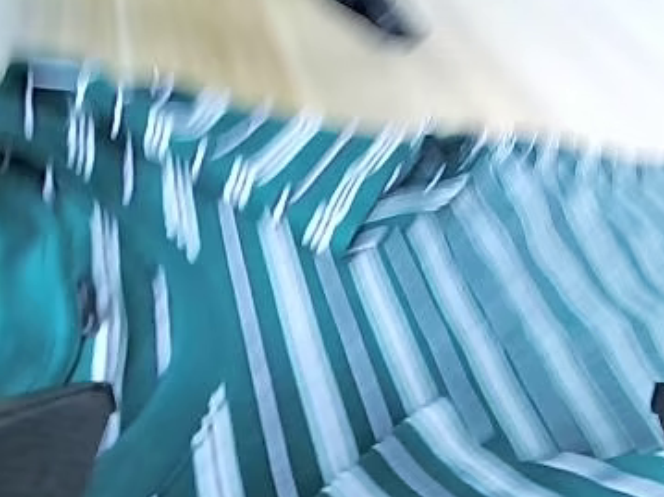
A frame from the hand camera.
Query: What's the z-distance of the surface at [230, 446] from the camera? (Unit: centimetres) Tell me briefly.
Result: Estimated at 17.3 centimetres.
Query: What's the z-distance of the surface at [343, 194] from the camera? (Unit: centimetres) Tell me briefly.
Result: Estimated at 26.8 centimetres.
Query: What's the z-distance of the surface at [607, 178] from the camera? (Unit: centimetres) Tell me briefly.
Result: Estimated at 35.8 centimetres.
Query: What's the z-distance of the surface at [224, 424] from the camera? (Unit: centimetres) Tell me briefly.
Result: Estimated at 17.8 centimetres.
Query: What's the z-distance of the surface at [467, 459] from the camera? (Unit: centimetres) Tell me briefly.
Result: Estimated at 19.0 centimetres.
Query: What's the z-distance of the surface at [343, 215] from the camera? (Unit: centimetres) Tell me briefly.
Result: Estimated at 26.3 centimetres.
Query: Along the viewing direction, how far away is the surface at [0, 194]? (Unit: centimetres) Tell me briefly.
Result: The surface at [0, 194] sits about 21.9 centimetres away.
Query: What is the direct line distance between the surface at [230, 446] and the surface at [607, 178]? (Unit: centimetres) Tell me briefly.
Result: Around 29.2 centimetres, point to point.
